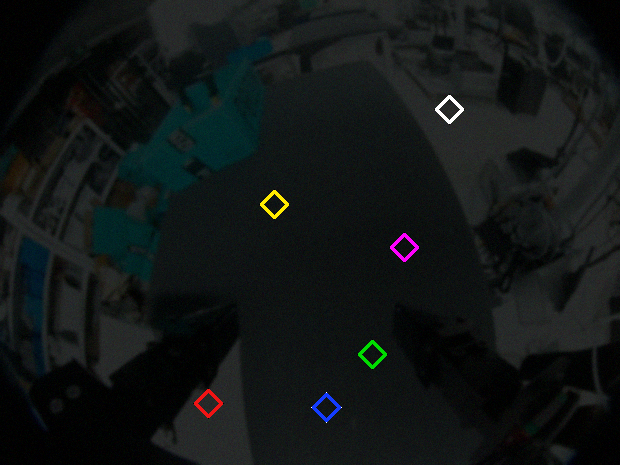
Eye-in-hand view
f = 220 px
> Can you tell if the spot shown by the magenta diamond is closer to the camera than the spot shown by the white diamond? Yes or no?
Yes.
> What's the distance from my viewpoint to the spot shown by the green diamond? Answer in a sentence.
The photo places the spot shown by the green diamond at a depth of 23.7 cm.
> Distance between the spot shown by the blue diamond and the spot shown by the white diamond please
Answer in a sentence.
The Euclidean distance from the spot shown by the blue diamond to the spot shown by the white diamond measures 196.0 cm.
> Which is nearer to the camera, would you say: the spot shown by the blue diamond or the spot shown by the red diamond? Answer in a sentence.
Between the spot shown by the blue diamond and the spot shown by the red diamond, the lens is nearest to the spot shown by the blue diamond.
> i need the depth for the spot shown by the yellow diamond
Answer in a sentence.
The photo places the spot shown by the yellow diamond at a depth of 38.8 cm.
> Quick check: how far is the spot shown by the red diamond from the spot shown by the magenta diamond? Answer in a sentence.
Going straight from the spot shown by the red diamond to the spot shown by the magenta diamond covers 42.2 cm.
